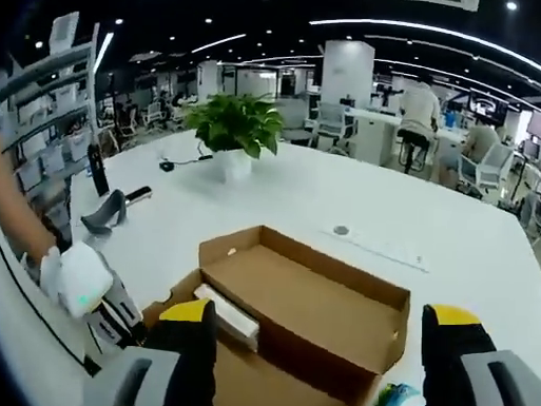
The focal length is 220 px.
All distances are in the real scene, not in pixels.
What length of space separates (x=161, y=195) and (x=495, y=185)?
2.904 m

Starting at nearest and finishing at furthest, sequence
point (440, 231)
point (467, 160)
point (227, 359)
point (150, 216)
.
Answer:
point (227, 359) < point (440, 231) < point (150, 216) < point (467, 160)

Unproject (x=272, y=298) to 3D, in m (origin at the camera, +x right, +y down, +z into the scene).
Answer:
(-0.001, 0.130, 0.285)

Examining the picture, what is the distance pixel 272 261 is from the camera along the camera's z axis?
0.382 meters

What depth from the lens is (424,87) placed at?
1.775 m

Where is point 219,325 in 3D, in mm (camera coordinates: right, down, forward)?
(-88, 192, 314)

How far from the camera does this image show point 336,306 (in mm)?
288

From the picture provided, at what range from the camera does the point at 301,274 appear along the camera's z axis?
0.355 metres

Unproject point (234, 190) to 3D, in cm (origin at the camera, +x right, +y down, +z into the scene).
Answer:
(-12.1, -4.2, 74.4)

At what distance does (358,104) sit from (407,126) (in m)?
3.074

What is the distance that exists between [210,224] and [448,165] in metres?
2.859

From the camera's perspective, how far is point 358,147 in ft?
9.889

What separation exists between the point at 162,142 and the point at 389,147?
9.248ft

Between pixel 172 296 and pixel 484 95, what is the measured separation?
11.617ft

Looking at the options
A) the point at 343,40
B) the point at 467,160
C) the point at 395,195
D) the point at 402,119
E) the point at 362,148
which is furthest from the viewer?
the point at 343,40

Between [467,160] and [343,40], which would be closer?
[467,160]

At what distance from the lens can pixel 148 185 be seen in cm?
80.9

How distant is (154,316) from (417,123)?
264.8 cm

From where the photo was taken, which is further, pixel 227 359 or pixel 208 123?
pixel 208 123

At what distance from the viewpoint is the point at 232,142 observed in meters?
0.706

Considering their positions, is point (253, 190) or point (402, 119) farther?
point (402, 119)

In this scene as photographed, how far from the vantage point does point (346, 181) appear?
0.790 m

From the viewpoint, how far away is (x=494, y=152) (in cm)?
137.2
